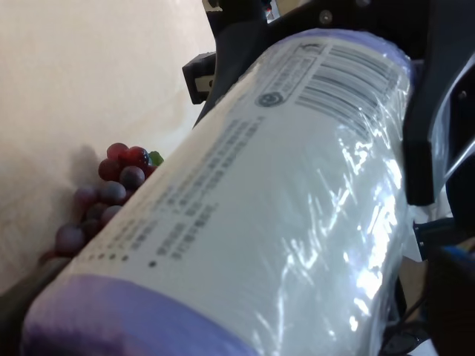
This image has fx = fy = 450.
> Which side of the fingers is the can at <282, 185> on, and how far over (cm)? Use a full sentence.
To line the gripper up with the can at <282, 185>, it needs to move 0.5 cm right.
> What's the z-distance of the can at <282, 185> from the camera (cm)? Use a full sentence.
From the lens, the can at <282, 185> is about 9.0 cm away.
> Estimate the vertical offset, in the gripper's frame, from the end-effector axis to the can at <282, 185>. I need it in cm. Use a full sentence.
In the end effector frame, the vertical misalignment between the approach axis and the can at <282, 185> is 3.6 cm up.
